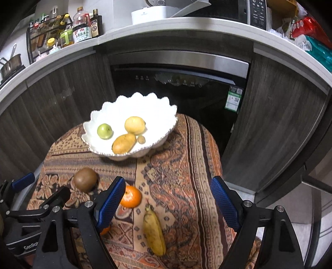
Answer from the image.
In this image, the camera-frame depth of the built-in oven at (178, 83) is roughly forty-three centimetres.
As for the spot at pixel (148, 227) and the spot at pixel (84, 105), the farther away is the spot at pixel (84, 105).
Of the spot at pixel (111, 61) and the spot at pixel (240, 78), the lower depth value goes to the spot at pixel (240, 78).
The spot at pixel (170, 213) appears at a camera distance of twenty-two centimetres.
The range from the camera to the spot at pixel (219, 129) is forty-eight centimetres.
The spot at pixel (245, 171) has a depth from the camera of fifty-five centimetres.
